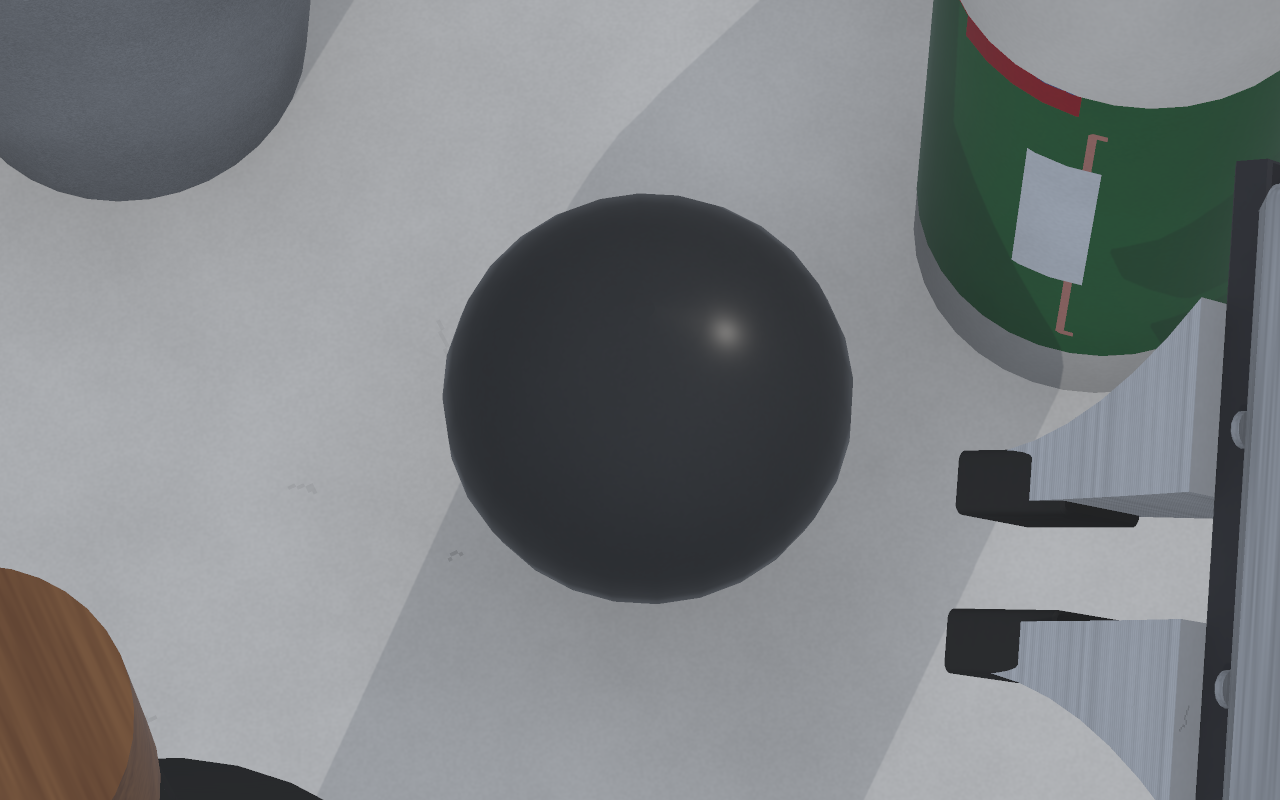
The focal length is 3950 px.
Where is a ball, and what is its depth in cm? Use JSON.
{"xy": [648, 398], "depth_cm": 60.9}
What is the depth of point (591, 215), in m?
0.629
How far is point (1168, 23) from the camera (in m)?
0.568
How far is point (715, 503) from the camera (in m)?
0.616
